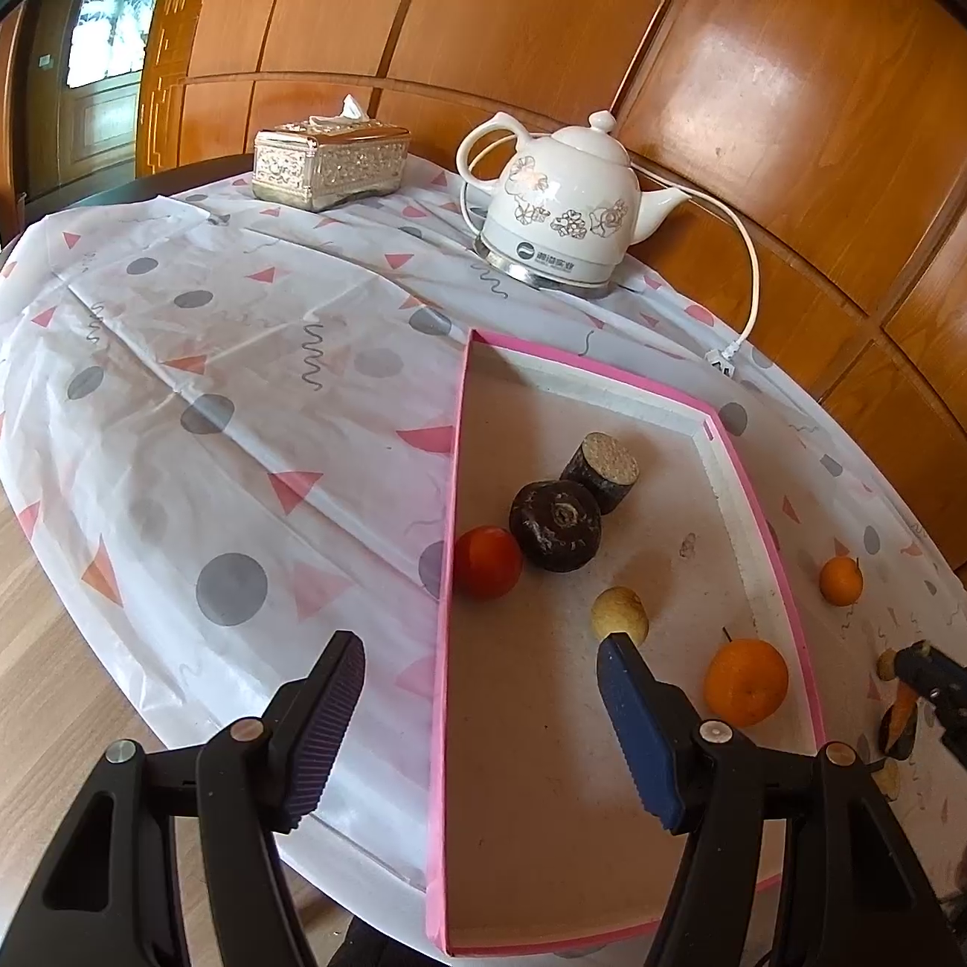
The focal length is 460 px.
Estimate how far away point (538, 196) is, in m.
0.33
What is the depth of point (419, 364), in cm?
27.3
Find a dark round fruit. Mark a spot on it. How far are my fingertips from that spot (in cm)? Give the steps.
Where the fingertips would meet: pixel (478, 637), depth ≈ 13.1 cm
Dark round fruit: pixel (556, 525), depth ≈ 19.1 cm
Forward = object depth − fingertip depth = 19.1 − 13.1 = 6.0 cm
Right of the fingertips ≈ 3.2 cm
Down from the fingertips ≈ -3.2 cm
Total distance = √(forward² + right² + down²) = √(6.0² + 3.2² + (-3.2)²) = 7.5 cm
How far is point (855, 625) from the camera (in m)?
0.27
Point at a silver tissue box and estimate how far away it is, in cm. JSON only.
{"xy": [331, 164], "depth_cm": 36.5}
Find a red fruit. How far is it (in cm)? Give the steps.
Location: (487, 562)
Edge pixels: (488, 526), (488, 599)
Size in the image = 599 − 526 = 73 px
Real size ≈ 2.8 cm
Distance from the camera = focal length × real size ÷ size in the image = 460 × 2.8 ÷ 73 = 17.6 cm
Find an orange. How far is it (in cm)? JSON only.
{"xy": [745, 683], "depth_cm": 16.2}
